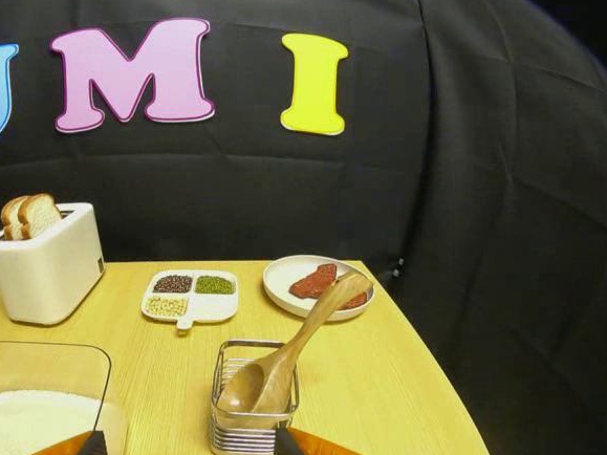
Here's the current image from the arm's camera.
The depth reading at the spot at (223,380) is 32.1 centimeters.
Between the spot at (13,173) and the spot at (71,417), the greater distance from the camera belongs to the spot at (13,173).
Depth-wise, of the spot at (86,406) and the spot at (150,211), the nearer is the spot at (86,406).
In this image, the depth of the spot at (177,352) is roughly 40.3 centimeters.
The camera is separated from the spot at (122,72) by 59.6 centimeters.
